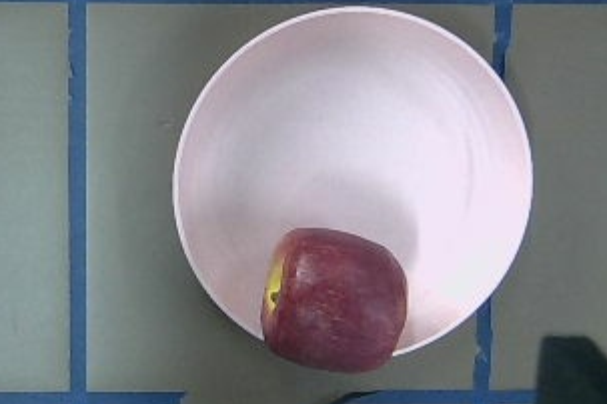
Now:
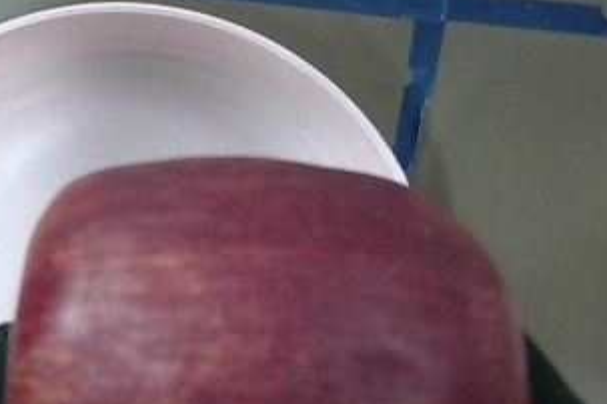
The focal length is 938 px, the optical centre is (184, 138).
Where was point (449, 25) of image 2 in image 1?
[515, 6]
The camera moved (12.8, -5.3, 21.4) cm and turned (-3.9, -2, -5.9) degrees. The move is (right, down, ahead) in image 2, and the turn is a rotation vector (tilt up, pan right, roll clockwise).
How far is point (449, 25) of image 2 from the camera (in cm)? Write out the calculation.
In image 1: (515, 6)
Lens distortion: small
Without the rotation = (515, 6) rotated by (3.9, 2, 5.9) degrees = (572, -24)
Parallax in x = 572 - 449 = 123 px
Pixels from centre = 572 - 184 = 388 px
Depth = (focal length * move right - pixels from centre * move ahead) / parallax = (938 * 12.8 - 388 * 21.4) / 123 = (12006.4 - 8303.2) / 123 = 3703.2 / 123 = 30.1 cm
